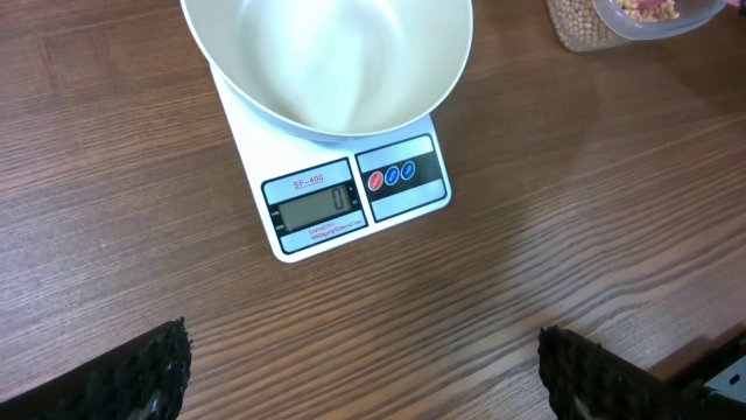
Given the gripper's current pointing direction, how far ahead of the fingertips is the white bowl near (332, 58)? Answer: 0.226 m
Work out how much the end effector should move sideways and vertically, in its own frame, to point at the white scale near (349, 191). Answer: Left 0.019 m; down 0.042 m
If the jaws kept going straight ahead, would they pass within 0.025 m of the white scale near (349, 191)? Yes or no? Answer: No
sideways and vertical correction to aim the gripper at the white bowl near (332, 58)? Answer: Left 0.030 m; up 0.050 m
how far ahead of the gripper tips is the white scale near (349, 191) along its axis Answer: 0.195 m
